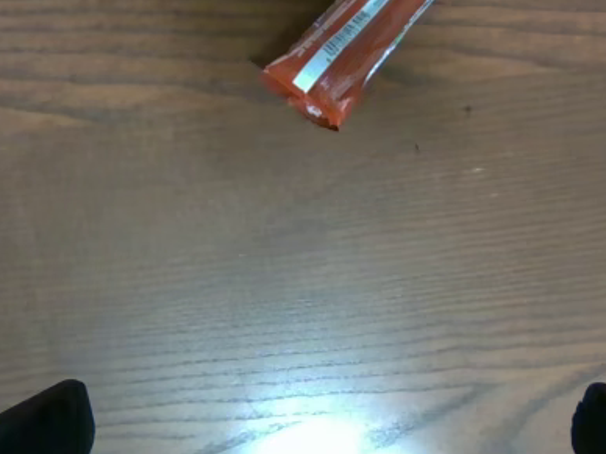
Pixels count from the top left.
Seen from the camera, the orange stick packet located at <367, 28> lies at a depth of 0.263 metres.
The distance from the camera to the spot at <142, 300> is 0.280 metres.
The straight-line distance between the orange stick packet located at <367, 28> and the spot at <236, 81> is 0.076 metres.
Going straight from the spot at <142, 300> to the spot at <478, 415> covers 0.205 metres.
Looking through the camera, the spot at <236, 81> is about 0.282 metres away.
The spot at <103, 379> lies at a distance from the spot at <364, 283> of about 0.152 metres.
